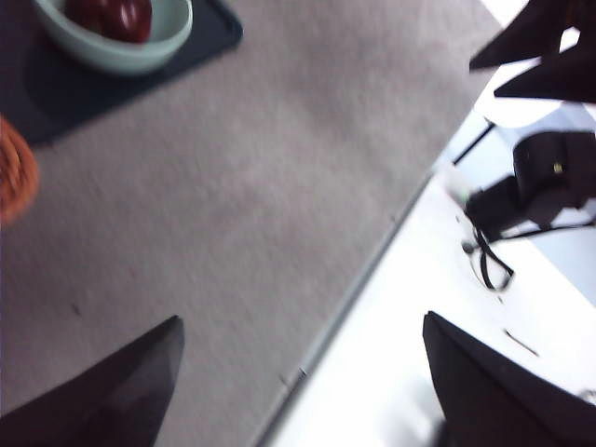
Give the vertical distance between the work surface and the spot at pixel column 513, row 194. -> 3.0 in
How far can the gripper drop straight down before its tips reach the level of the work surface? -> 8.4 in
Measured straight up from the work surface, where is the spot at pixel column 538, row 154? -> 5.2 in
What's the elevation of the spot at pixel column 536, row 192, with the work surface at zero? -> 4.4 in
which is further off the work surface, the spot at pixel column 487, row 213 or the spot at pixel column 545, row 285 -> the spot at pixel column 487, row 213
